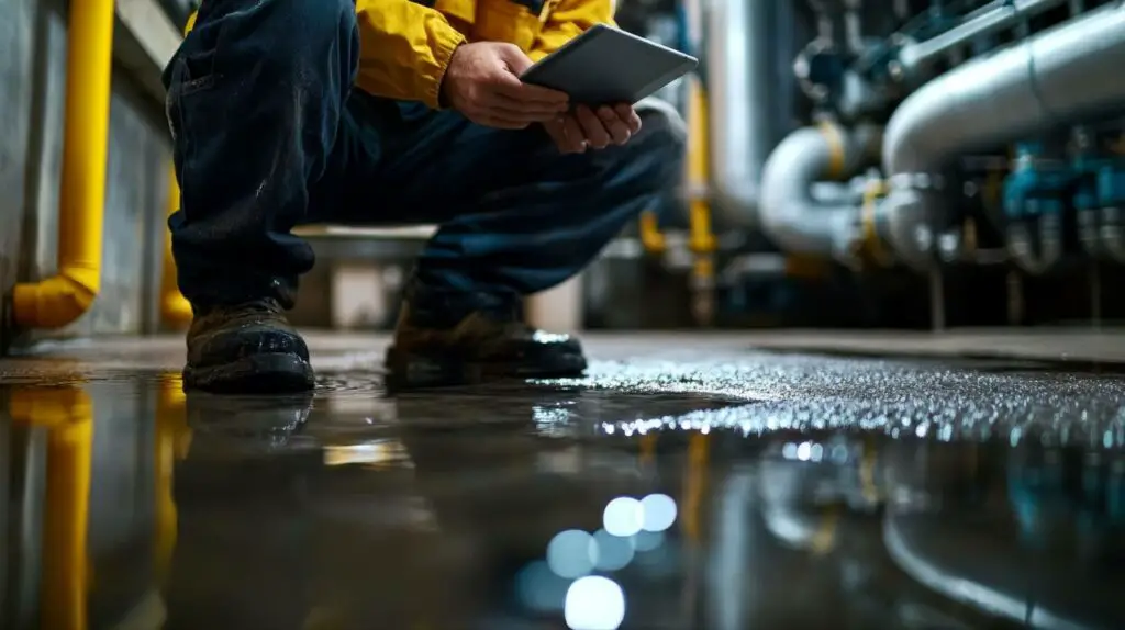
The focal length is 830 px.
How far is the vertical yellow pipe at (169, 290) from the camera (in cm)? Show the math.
Edges: (173, 166), (172, 329)
Real size ≈ 39.5 cm
Apparent size = √((173 - 172)² + (329 - 166)²) = 163 px
Depth = focal length · real size / apparent size = 830 · 39.5 / 163 = 201.1 cm
